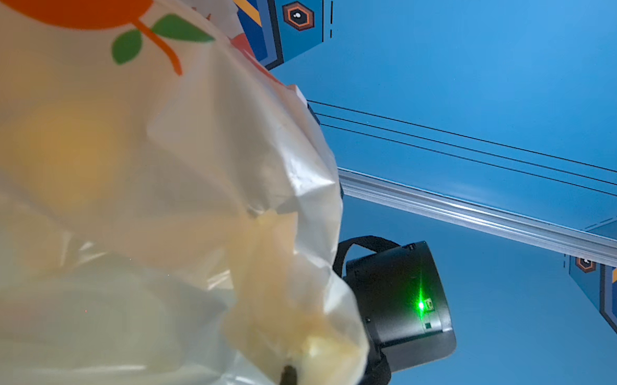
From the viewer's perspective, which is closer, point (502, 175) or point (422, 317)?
point (422, 317)

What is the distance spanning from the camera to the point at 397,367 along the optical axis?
0.784ft

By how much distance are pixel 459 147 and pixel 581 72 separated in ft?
0.755

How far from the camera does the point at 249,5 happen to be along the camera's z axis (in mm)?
467

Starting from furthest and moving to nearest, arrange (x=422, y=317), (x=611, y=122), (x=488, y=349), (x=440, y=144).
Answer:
(x=488, y=349) > (x=440, y=144) > (x=611, y=122) > (x=422, y=317)

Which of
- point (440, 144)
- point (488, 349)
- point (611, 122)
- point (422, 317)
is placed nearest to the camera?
point (422, 317)

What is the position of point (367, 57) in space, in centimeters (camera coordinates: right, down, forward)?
(8.3, -18.0, 49.6)

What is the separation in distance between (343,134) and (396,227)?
0.277 m

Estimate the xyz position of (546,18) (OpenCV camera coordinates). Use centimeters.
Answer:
(24.8, -17.1, 36.9)

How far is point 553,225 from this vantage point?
80.4cm

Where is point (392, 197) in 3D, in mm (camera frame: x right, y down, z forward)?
(201, 11, 850)

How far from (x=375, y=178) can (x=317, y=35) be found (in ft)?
1.429

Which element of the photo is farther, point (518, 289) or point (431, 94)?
point (518, 289)

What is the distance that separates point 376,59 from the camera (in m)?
0.494

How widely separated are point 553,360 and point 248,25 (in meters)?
0.863

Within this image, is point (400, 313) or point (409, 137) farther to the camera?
point (409, 137)

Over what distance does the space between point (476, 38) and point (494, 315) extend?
605mm

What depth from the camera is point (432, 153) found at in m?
0.680

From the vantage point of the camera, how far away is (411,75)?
0.504 m

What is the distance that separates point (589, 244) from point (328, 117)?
2.135ft

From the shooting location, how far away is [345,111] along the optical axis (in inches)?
24.98

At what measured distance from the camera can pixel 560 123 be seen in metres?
0.508

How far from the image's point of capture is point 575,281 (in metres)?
0.806
